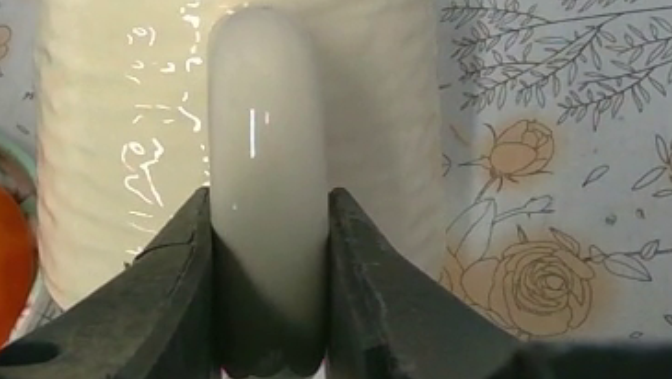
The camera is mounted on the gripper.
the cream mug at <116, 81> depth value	15.6 centimeters.
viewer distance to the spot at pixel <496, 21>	25.0 centimeters.
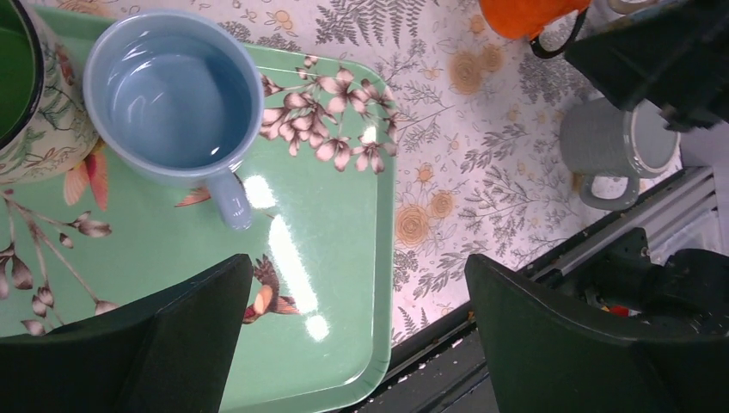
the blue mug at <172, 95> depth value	27.3 centimeters.
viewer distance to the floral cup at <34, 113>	15.9 centimeters.
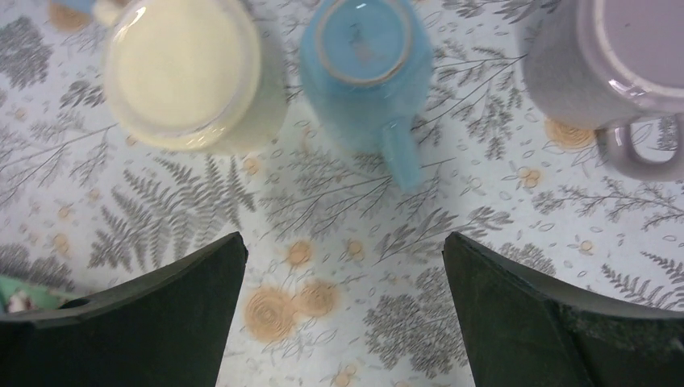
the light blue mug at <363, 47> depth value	16.4 centimeters.
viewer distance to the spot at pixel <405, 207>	27.3 centimeters.
